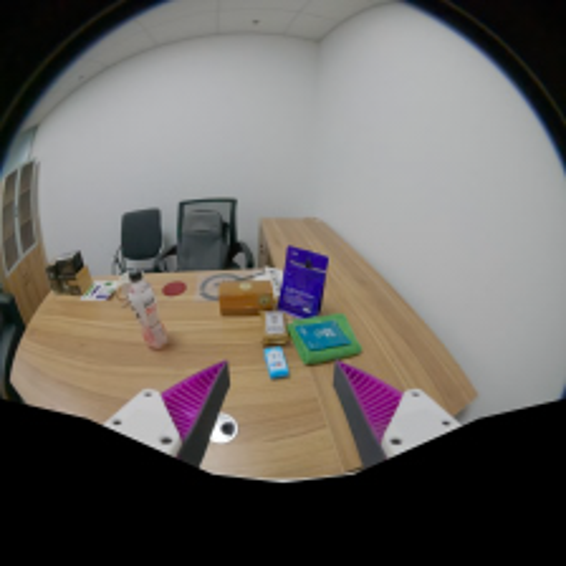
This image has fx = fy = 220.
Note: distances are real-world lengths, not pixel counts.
point (456, 385) distance from point (440, 296): 0.32 metres
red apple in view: no
closer one (point (410, 289), the small blue-and-white box): the small blue-and-white box
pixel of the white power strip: not in this picture
plastic bottle in frame: yes
dist point (236, 372) to the upright purple box at (307, 279): 0.30 metres
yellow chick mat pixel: not in the image
the wooden table at (114, 355) range from camera: 0.43 metres
greater camera distance (point (279, 253), point (238, 213)): point (238, 213)
